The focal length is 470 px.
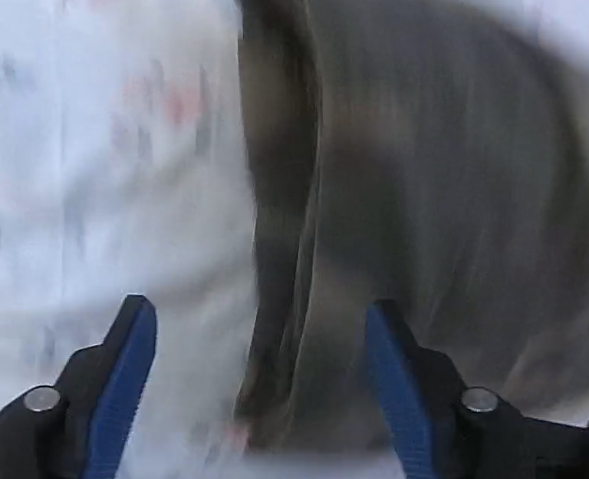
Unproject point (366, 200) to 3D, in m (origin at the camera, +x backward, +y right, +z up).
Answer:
(-0.159, 0.024, 0.013)

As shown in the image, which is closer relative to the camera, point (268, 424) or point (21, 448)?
point (21, 448)

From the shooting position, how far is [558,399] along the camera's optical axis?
0.791 feet

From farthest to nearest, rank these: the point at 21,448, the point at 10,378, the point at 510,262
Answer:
the point at 510,262 > the point at 10,378 > the point at 21,448

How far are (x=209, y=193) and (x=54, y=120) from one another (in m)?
0.072

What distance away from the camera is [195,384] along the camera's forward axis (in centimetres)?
18.3

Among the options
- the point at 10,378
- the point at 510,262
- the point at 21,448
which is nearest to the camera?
the point at 21,448

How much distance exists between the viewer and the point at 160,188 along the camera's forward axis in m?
0.185

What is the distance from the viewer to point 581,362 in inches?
9.45

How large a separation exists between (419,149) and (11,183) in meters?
0.157

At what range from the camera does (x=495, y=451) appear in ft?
0.221

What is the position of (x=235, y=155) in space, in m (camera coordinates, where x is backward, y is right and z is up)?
(-0.199, -0.025, 0.036)

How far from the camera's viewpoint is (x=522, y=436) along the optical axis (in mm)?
70

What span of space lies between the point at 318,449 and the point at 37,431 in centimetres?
14.8

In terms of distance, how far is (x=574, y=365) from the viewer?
23.8 cm

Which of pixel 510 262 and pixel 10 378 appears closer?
pixel 10 378

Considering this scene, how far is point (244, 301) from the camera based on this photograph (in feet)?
0.636

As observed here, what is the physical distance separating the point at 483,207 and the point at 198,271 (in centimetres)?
11.9

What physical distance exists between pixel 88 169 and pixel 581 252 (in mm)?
242

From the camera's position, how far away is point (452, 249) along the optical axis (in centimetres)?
17.9

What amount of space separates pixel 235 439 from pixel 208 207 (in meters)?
0.098

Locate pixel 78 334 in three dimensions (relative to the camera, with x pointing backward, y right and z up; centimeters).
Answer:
(-16.8, -8.3, -3.9)

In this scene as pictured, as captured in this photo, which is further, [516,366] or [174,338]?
[516,366]
